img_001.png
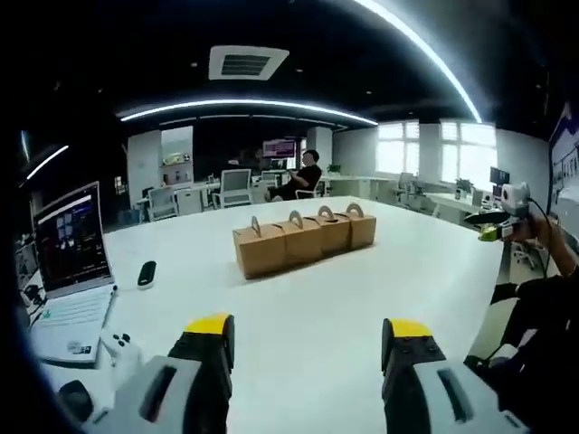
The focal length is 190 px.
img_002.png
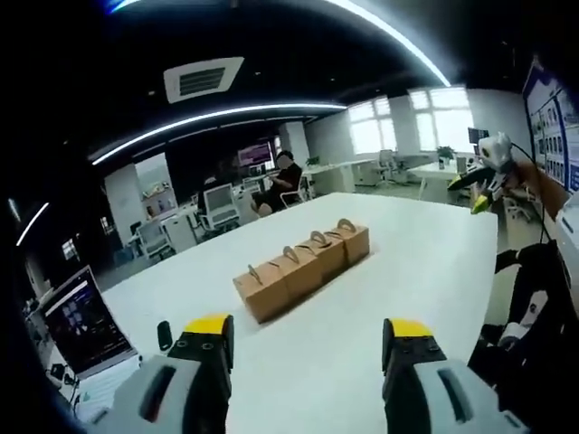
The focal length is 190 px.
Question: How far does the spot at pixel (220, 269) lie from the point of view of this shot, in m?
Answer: 0.66

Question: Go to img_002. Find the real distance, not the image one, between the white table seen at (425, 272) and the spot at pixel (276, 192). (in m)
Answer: 2.41

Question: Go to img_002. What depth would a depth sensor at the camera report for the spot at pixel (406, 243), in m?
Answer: 0.56

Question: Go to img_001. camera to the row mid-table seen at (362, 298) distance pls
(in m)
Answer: 0.32

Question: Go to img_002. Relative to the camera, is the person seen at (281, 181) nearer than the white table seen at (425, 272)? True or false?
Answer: false

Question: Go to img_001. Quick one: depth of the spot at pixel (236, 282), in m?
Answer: 0.37

